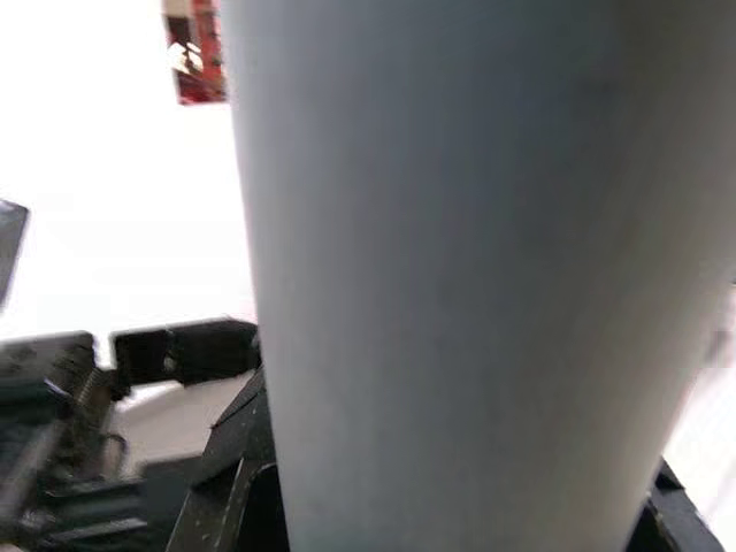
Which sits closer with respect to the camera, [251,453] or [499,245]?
[499,245]

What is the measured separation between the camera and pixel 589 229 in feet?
0.137

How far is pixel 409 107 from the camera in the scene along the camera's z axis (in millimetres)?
41

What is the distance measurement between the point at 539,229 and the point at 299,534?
5.0 centimetres

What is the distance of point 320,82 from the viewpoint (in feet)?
0.139

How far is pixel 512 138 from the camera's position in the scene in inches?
1.56

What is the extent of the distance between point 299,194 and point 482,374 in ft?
0.084

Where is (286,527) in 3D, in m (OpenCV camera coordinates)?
(-0.012, 0.036, 0.065)

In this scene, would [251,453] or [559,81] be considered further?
[251,453]

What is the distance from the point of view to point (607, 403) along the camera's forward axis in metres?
0.049

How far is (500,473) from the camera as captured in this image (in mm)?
53

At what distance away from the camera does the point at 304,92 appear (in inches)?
1.71

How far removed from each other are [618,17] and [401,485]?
0.052m

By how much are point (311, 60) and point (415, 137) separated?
12 mm

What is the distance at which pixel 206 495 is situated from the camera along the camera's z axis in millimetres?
63

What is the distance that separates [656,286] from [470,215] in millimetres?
20

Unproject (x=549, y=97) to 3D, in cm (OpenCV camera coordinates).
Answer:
(1.5, -1.5, 3.9)

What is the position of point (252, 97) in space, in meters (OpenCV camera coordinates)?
(-0.012, -0.018, 0.047)

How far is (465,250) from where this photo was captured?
0.141ft
